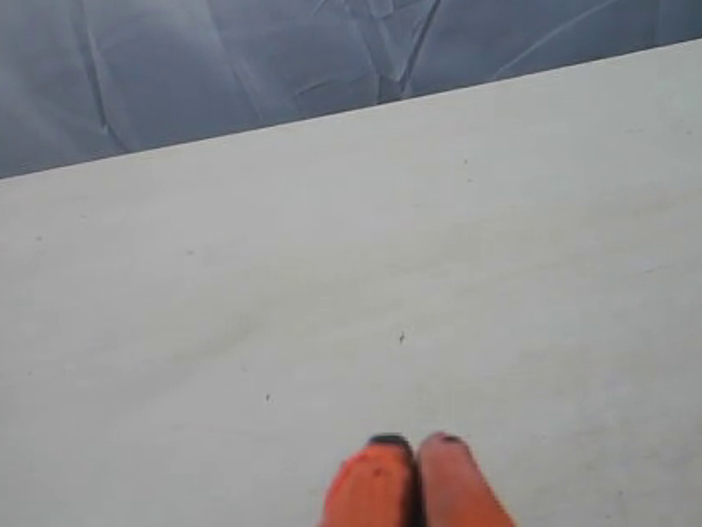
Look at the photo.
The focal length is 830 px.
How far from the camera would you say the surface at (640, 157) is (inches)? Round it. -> Roughly 22 in.
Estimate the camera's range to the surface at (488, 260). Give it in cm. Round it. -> Looks like 52 cm.
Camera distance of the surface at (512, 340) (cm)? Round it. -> I'd say 47 cm.
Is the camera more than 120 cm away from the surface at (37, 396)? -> No
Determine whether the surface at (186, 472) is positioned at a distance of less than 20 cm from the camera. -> No
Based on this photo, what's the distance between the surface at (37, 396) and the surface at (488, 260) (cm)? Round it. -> Straight line: 28 cm.
